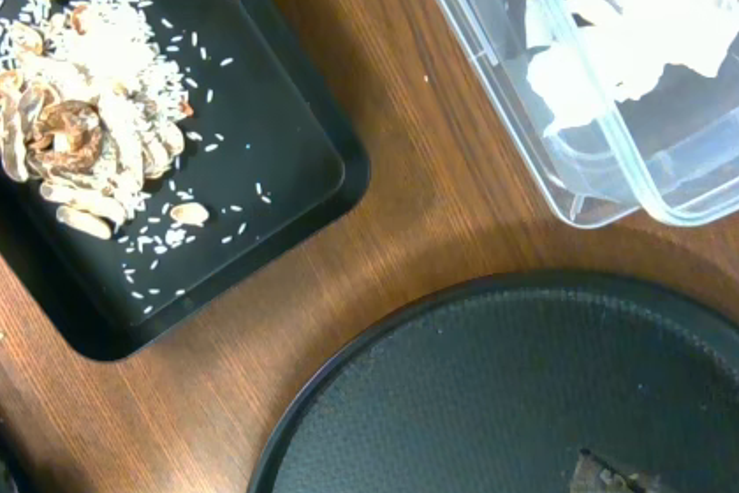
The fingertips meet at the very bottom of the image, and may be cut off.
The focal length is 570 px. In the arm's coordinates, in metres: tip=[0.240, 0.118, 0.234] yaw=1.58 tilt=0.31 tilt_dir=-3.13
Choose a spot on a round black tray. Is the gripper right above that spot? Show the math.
Round black tray: pixel (532, 367)
Going straight down, the gripper lands at: (295, 277)
Gap right in the picture ~ 0.144 m
Gap up in the picture ~ -0.053 m
Picture right, in the arm's axes = (cos(yaw), sin(yaw)) = (cos(1.58), sin(1.58)) = (-0.009, 1.000)
Picture up, in the arm's axes = (-sin(yaw), cos(yaw)) = (-1.000, -0.009)
Move = gap right * picture right + gap up * picture up = 0.144 * (-0.009, 1.000) + (-0.053) * (-1.000, -0.009) = (0.052, 0.144) m
Target = tip + move = (0.240, 0.118) + (0.052, 0.144) = (0.292, 0.262) m
Length of the move = sqrt(0.052**2 + 0.144**2) = 0.153 m
Lined up (within 0.02 m)? 0.153 >= 0.02, so no
